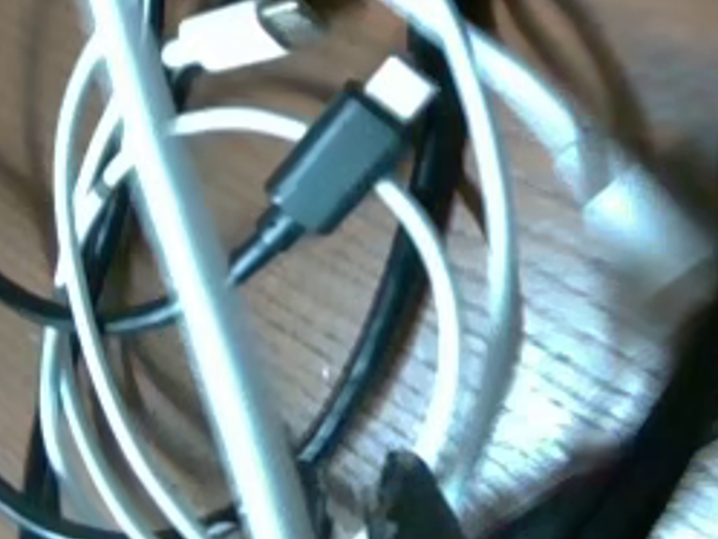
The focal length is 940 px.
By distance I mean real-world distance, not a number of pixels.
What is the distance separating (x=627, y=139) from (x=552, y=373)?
0.110 feet

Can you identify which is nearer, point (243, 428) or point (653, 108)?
point (243, 428)

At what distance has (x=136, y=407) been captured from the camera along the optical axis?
176 millimetres

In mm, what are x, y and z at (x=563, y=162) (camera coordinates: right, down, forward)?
(27, -14, 123)

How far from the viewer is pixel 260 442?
0.255 ft

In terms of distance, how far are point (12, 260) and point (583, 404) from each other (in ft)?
0.397

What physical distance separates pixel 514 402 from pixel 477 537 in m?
0.022

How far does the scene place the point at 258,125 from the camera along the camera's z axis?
0.145 meters

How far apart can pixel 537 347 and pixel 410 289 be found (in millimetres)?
21

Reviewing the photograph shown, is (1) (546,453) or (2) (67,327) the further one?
(2) (67,327)

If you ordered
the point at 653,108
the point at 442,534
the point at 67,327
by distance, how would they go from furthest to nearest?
the point at 67,327 > the point at 653,108 > the point at 442,534

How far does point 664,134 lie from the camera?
11.8 centimetres

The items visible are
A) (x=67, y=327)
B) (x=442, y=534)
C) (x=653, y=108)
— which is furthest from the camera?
(x=67, y=327)

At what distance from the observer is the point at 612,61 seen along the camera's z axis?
12.0 cm

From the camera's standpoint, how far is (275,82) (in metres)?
0.149

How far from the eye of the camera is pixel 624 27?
0.119 metres

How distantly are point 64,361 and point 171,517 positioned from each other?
38mm

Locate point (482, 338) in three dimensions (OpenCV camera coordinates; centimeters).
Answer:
(1.8, 1.0, 13.4)

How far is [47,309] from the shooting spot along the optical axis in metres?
0.173

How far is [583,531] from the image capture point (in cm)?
12.8

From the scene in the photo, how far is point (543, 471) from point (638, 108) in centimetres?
5.2

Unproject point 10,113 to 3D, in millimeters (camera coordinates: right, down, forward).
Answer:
(-70, -31, 186)
